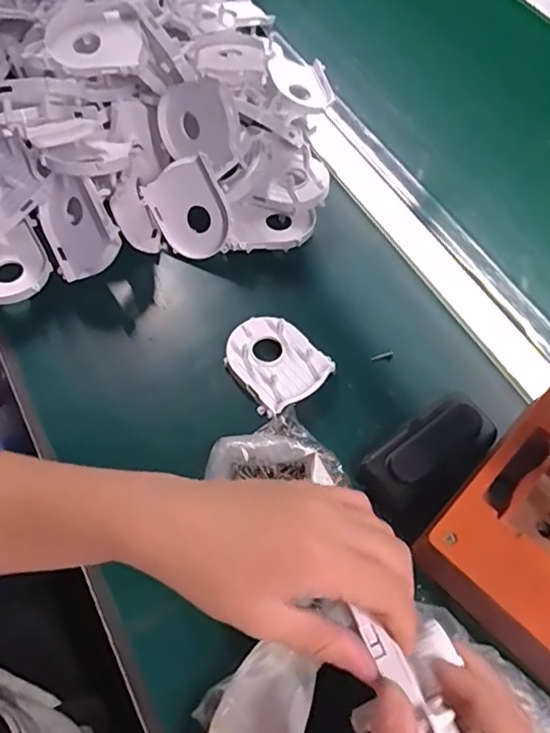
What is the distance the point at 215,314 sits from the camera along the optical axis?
46.3cm

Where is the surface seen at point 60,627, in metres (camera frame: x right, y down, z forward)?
(-0.190, 0.232, 0.495)

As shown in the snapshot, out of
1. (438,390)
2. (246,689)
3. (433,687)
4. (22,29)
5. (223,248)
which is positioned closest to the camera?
(433,687)

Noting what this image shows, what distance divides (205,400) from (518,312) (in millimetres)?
279

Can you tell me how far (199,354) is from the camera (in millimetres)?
453

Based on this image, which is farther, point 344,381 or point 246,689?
point 344,381

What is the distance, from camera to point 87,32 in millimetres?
468

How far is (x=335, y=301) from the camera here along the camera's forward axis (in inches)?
19.15

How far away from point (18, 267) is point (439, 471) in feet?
1.18

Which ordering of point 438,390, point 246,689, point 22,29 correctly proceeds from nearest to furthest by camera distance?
1. point 246,689
2. point 438,390
3. point 22,29

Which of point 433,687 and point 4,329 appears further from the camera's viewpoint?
point 4,329

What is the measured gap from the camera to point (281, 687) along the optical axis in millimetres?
300

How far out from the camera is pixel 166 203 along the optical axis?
48.6cm

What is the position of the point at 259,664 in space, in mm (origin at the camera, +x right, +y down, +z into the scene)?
(-9, 164, 306)

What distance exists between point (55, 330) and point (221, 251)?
0.497 ft

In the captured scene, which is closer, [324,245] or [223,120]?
[223,120]

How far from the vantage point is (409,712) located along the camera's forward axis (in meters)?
0.22

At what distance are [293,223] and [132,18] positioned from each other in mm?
220

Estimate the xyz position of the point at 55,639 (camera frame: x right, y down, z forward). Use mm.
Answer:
(-195, 243, 495)

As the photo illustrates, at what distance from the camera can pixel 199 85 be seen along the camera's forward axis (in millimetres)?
445

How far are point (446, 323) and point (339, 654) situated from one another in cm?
31.3

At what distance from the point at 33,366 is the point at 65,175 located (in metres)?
0.15

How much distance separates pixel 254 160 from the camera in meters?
0.49
